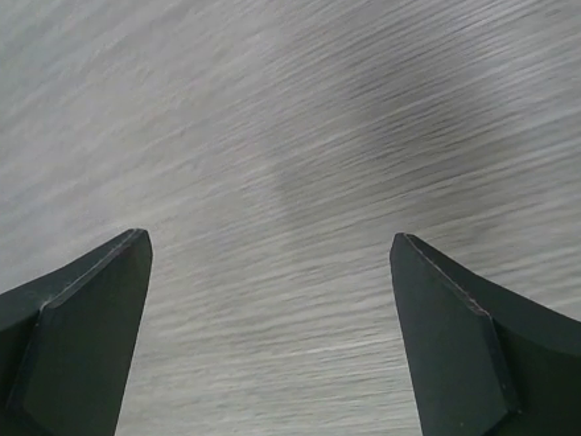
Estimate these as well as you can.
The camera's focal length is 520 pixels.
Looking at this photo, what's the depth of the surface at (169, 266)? 25.9 cm
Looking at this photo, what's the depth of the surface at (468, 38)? 18.0 cm
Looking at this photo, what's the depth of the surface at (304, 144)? 21.5 cm
